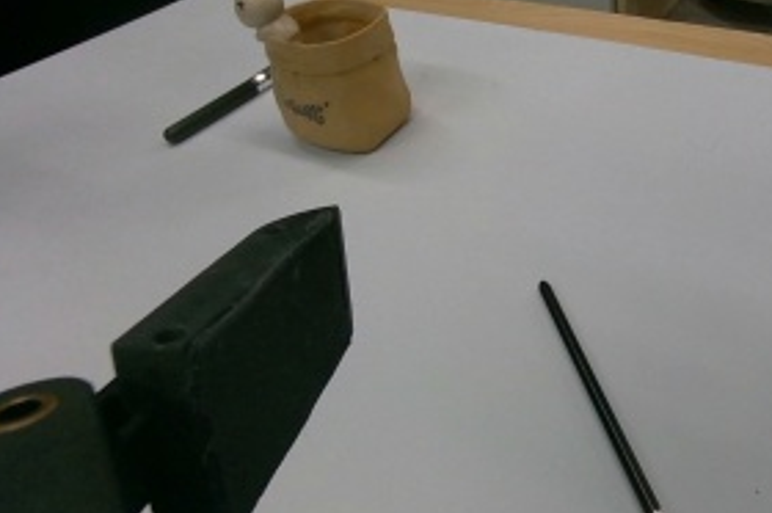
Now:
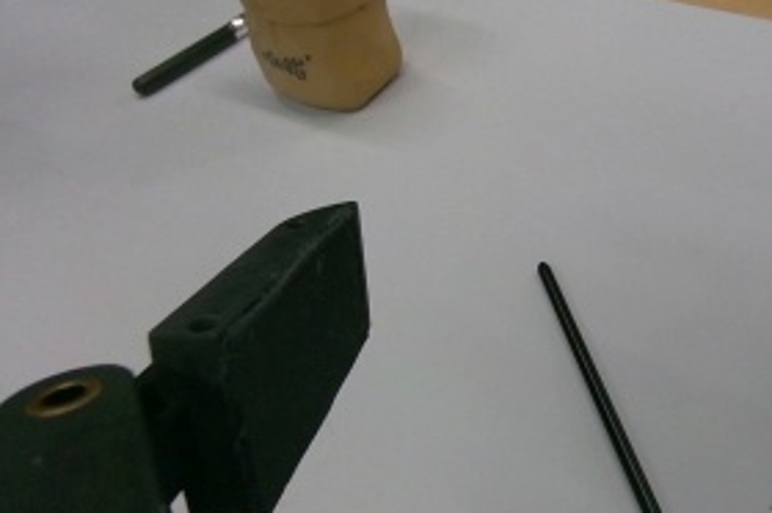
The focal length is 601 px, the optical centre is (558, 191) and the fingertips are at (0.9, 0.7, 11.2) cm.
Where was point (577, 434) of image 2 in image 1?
[577, 437]
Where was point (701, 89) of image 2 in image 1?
[690, 126]
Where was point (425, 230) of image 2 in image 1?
[431, 256]
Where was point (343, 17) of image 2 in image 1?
[359, 67]
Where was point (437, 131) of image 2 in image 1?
[443, 168]
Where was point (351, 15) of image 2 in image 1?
[366, 65]
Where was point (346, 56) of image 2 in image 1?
[360, 102]
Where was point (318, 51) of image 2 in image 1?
[335, 97]
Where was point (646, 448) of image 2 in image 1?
[647, 450]
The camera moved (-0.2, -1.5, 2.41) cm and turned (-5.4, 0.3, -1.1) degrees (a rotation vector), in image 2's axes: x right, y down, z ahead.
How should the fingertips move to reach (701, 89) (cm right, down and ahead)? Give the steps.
Same point in image 1: (690, 126)
Lens distortion: small
With the camera's turn undone = (690, 126) rotated by (5.4, -0.3, 1.1) degrees = (690, 71)
Parallax in y = 71 - 89 = -18 px
Pixels from centre = 71 - 191 = -120 px
Depth = (focal length * move down - pixels from centre * move ahead) / parallax = (601 * (-1.5) - (-120) * 2.41) / (-18) = (-901.5 - (-289.2)) / (-18) = -612.3 / (-18) = 34.0 cm
Right of the camera = (x - centre x) * depth / focal length = (701 - 558) * 34.0 / 601 = 8.1 cm
Down from the camera = (y - centre y) * depth / focal length = (89 - 191) * 34.0 / 601 = -5.8 cm
Offset = (right, down, depth) - fingertips = (8.1, -5.8, 34.0) - (0.9, 0.7, 11.2) = (7.2, -6.5, 22.8) cm
Between the fingers? no
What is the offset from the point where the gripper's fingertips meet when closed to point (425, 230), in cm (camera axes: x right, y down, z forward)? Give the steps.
Same point in image 1: (431, 256)
Lens distortion: small
With the camera's turn undone = (431, 256) rotated by (5.4, -0.3, 1.1) degrees = (428, 197)
Parallax in y = 197 - 230 = -33 px
Pixels from centre = 197 - 191 = 6 px
Depth = (focal length * move down - pixels from centre * move ahead) / parallax = (601 * (-1.5) - 6 * 2.41) / (-33) = (-901.5 - 14.46) / (-33) = -915.96 / (-33) = 27.8 cm
Right of the camera = (x - centre x) * depth / focal length = (425 - 558) * 27.8 / 601 = -6.2 cm
Down from the camera = (y - centre y) * depth / focal length = (230 - 191) * 27.8 / 601 = 1.8 cm
Offset = (right, down, depth) - fingertips = (-6.2, 1.8, 27.8) - (0.9, 0.7, 11.2) = (-7.1, 1.1, 16.6) cm
Between the fingers? no
